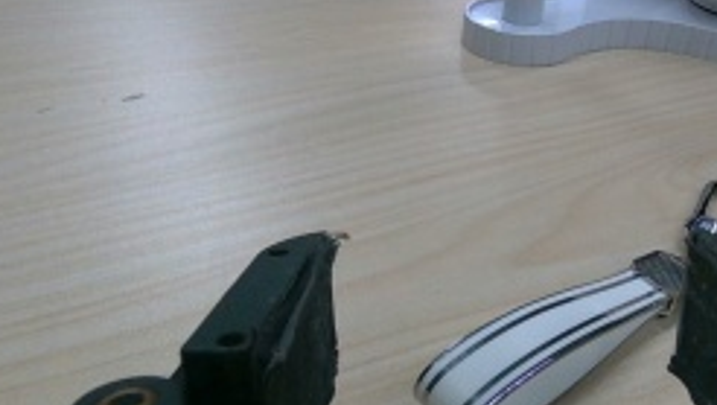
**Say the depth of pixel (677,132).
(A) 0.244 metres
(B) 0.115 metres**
A

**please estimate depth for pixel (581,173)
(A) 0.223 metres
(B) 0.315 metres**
A

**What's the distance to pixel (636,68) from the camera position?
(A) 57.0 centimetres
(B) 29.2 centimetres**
B

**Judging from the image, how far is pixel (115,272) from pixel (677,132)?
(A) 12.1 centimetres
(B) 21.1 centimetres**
B

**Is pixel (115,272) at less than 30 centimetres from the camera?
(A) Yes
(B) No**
A

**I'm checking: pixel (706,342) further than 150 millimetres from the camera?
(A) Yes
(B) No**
B

